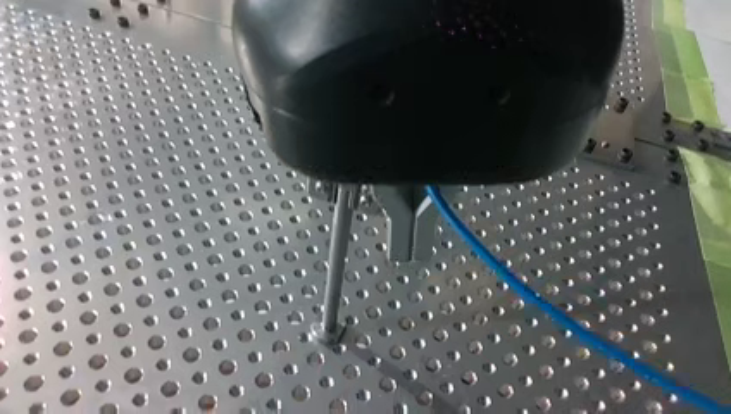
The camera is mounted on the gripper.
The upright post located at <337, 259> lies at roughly 0.241 meters from the camera.
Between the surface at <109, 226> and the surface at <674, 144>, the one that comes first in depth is the surface at <109, 226>.
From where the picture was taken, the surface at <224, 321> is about 0.287 meters away.
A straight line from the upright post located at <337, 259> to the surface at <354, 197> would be 0.043 meters long.
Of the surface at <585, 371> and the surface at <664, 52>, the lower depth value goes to the surface at <585, 371>.
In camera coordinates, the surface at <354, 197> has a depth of 0.210 meters.
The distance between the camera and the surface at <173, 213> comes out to 0.335 meters.
